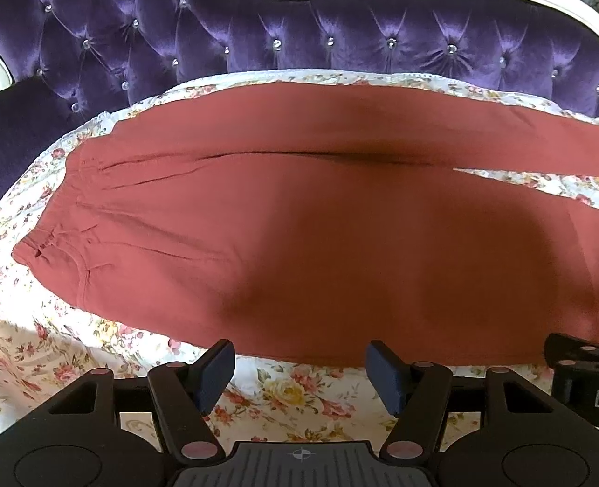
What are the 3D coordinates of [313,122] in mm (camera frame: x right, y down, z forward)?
(15, -136, 376)

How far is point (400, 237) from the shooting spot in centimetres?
27.2

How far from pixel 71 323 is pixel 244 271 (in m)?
0.183

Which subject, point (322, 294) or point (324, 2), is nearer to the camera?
point (322, 294)

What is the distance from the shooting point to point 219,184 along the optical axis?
1.067 feet

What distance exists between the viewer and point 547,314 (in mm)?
211

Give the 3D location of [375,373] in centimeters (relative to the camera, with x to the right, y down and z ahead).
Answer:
(2.8, 4.7, 11.9)

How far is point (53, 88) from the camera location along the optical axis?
489mm

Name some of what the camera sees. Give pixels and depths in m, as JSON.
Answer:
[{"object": "floral sheet", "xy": [295, 395], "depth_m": 0.224}]

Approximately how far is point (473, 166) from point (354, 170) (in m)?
0.132

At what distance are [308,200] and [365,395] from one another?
16.8 centimetres

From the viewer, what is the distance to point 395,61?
493mm

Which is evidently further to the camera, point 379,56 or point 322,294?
point 379,56

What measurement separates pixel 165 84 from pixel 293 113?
333mm

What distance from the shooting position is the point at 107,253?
0.297 m

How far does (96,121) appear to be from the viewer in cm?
53.2

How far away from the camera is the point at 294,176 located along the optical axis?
1.045ft

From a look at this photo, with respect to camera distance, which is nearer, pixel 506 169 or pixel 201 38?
pixel 506 169
